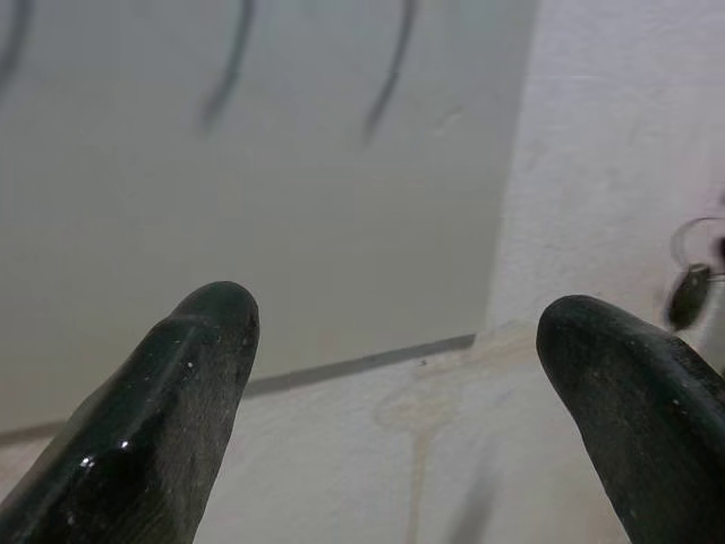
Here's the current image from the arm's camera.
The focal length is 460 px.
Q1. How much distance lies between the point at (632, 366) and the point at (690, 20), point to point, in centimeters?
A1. About 27.4 centimeters.

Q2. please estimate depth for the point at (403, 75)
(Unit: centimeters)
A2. Its depth is about 18.7 centimeters.

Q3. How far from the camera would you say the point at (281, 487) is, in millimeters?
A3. The camera is 246 millimeters from the point at (281, 487).

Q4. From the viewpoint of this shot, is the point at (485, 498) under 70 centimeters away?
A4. yep

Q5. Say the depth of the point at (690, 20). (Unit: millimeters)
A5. 253 millimeters, roughly.

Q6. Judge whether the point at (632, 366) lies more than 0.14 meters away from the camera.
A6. nope

